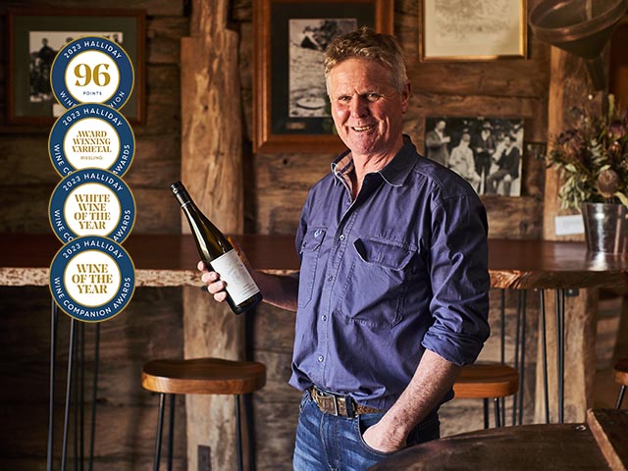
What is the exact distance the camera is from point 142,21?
3.38 m

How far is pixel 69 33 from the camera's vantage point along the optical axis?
3.38 meters

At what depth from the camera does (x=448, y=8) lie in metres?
3.39

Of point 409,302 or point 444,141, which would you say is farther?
point 444,141

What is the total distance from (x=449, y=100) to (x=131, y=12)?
1302 millimetres

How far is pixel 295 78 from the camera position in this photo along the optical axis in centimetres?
340

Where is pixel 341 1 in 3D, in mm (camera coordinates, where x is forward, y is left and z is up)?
(3375, -110, 918)

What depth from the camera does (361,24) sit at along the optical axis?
11.1ft

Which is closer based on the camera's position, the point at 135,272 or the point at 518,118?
the point at 135,272

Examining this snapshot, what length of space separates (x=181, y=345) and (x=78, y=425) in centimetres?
51

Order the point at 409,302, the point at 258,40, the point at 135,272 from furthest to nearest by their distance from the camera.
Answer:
1. the point at 258,40
2. the point at 135,272
3. the point at 409,302

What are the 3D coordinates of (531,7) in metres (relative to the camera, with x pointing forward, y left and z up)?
(3.37, -0.85, 0.89)

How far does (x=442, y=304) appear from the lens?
1636 mm

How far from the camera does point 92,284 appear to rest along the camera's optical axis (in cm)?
233

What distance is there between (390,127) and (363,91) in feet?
0.31

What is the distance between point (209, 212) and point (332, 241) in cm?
161

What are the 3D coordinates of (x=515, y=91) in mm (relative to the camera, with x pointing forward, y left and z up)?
(3438, -805, 574)

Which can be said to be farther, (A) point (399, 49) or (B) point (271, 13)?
(B) point (271, 13)

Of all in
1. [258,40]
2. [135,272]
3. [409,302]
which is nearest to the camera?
[409,302]

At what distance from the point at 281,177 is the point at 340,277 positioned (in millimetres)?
1758

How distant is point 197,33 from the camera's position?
3.34 m

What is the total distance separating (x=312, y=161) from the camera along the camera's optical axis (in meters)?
3.46

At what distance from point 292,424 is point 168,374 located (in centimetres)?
95
